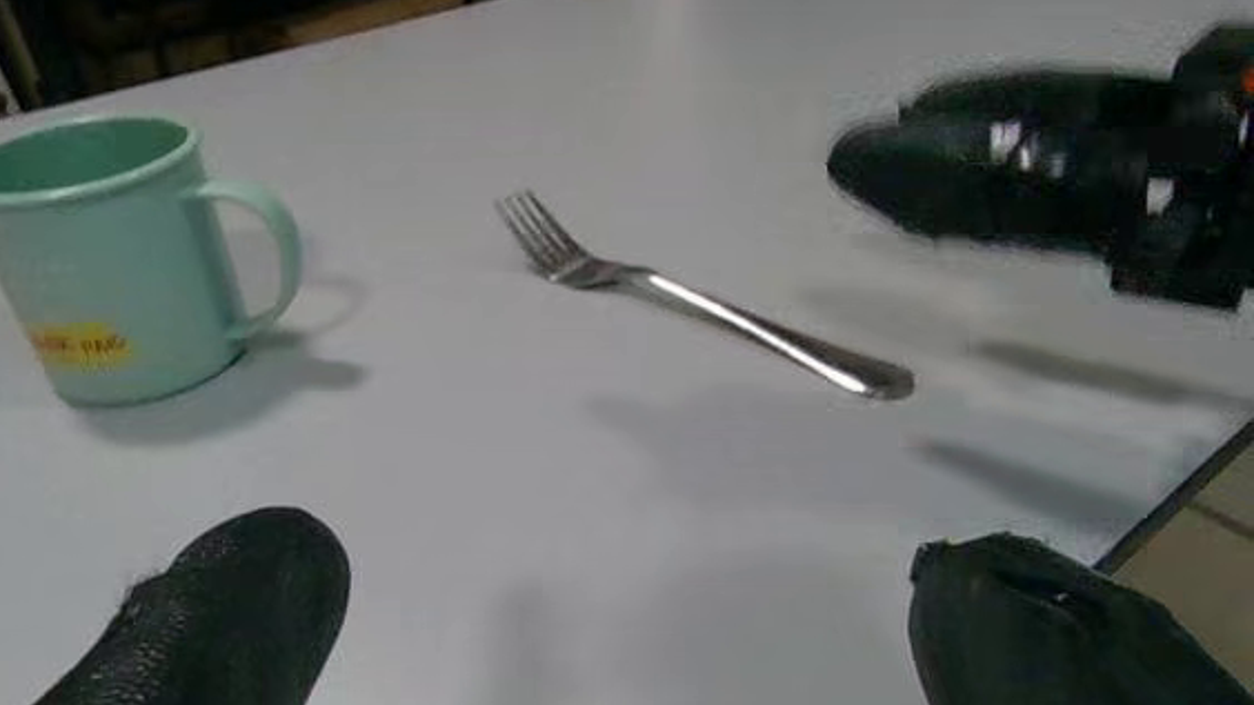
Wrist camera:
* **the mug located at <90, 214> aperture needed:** 9 cm
